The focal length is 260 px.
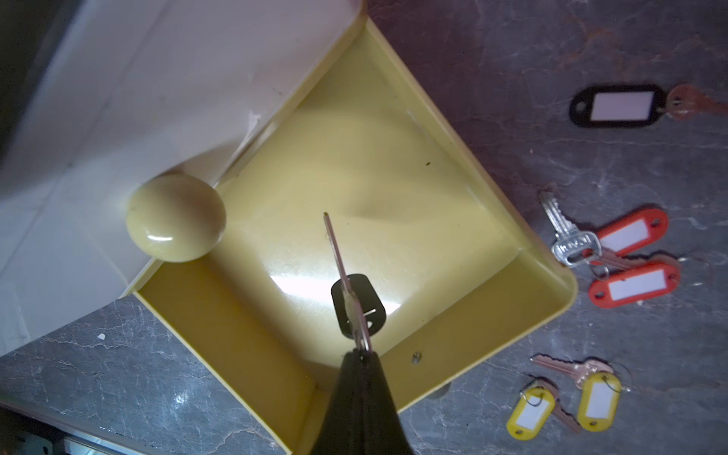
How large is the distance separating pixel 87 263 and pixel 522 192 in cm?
22.3

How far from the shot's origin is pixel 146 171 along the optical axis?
0.08 m

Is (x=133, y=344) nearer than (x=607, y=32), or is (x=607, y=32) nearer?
(x=607, y=32)

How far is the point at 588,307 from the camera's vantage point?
17.9 centimetres

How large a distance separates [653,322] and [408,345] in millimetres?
167

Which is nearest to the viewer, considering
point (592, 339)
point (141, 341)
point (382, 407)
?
point (382, 407)

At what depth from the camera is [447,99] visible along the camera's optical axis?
6.53 inches

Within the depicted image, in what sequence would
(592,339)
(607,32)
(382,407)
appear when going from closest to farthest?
(382,407) < (607,32) < (592,339)

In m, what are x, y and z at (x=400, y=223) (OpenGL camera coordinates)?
(0.029, -0.001, -0.185)

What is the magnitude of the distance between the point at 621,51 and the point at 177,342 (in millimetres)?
390

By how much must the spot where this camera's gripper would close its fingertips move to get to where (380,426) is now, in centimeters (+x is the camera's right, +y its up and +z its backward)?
(0.4, 0.5, 3.4)

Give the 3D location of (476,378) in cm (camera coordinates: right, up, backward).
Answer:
(9.3, -11.6, -20.3)

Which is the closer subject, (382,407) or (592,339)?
(382,407)

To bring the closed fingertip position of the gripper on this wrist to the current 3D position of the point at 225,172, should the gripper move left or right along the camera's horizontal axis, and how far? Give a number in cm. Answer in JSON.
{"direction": "left", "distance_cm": 6.0}

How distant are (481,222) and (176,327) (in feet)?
0.69

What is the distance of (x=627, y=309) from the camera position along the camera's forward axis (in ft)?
0.58

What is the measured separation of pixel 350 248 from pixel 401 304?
5.7cm

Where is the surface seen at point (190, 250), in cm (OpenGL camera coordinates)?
(-5.8, -0.9, -8.7)

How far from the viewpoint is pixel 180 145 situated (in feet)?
0.26

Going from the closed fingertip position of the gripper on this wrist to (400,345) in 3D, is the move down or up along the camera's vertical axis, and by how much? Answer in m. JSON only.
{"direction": "down", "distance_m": 0.039}

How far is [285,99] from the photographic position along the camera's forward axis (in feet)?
0.34

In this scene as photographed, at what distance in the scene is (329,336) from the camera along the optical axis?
0.21 meters

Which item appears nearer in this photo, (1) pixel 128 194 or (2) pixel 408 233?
(1) pixel 128 194

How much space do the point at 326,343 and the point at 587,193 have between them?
0.21m

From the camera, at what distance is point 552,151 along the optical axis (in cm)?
16.3

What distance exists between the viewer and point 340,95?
0.555 feet

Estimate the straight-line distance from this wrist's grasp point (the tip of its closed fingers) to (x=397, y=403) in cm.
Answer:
8.4
